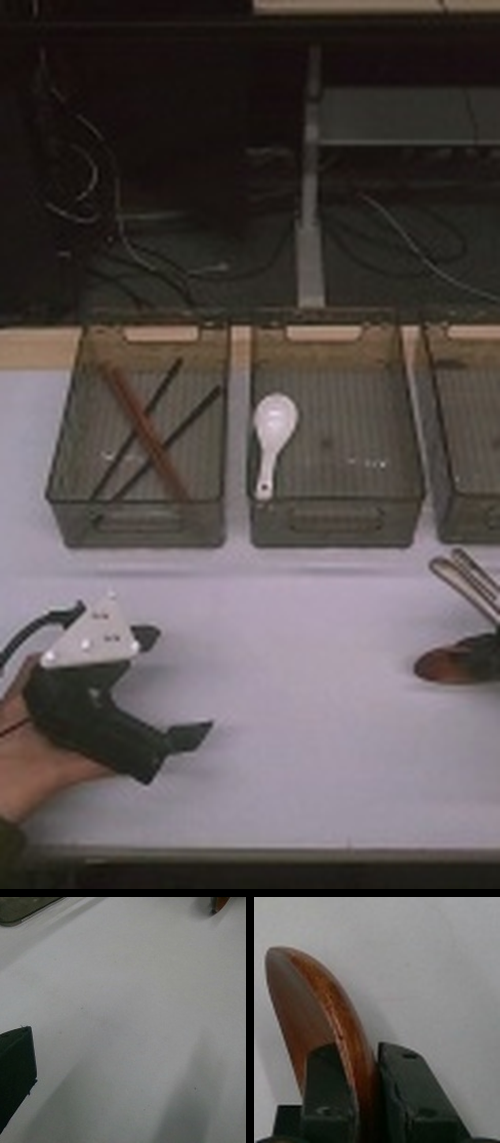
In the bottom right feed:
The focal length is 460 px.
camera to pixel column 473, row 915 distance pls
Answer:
14.8 cm
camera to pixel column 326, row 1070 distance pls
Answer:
8.7 cm
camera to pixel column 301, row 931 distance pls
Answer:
14.2 cm
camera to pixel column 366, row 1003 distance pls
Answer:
13.3 cm
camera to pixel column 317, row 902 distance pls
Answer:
14.8 cm
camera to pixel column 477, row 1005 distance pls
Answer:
13.5 cm
